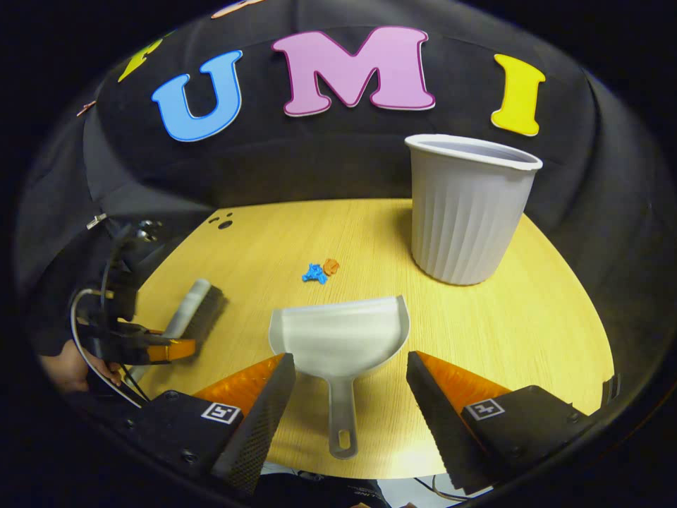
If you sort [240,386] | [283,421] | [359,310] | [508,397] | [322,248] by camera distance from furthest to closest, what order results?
[322,248], [359,310], [283,421], [240,386], [508,397]

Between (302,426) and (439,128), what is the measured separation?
0.704m

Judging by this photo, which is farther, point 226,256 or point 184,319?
point 226,256

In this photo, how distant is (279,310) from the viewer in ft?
1.160

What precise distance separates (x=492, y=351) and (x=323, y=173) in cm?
61.7

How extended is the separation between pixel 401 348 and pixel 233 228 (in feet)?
1.970

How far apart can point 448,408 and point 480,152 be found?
435 mm

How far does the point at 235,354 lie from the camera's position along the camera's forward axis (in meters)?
0.298

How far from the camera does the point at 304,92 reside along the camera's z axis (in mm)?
396

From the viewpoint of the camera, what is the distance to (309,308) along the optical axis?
0.359 m

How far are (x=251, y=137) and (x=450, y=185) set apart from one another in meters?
0.536

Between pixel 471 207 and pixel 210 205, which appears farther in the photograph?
pixel 210 205

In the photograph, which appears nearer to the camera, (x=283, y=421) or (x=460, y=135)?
(x=283, y=421)

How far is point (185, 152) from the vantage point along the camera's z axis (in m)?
0.528

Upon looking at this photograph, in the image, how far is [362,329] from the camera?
0.316 m

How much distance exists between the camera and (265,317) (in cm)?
36.0

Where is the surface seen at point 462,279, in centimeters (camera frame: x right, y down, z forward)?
(21.4, 5.0, 34.5)

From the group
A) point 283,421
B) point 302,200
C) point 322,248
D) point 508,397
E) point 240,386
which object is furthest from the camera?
point 302,200

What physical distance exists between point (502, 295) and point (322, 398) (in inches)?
13.78

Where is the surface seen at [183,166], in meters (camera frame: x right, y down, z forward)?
(-0.524, -0.333, 0.569)

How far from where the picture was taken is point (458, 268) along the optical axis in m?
0.332

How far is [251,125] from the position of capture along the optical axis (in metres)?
0.481

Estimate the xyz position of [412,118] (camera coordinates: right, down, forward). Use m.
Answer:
(0.172, -0.369, 0.425)
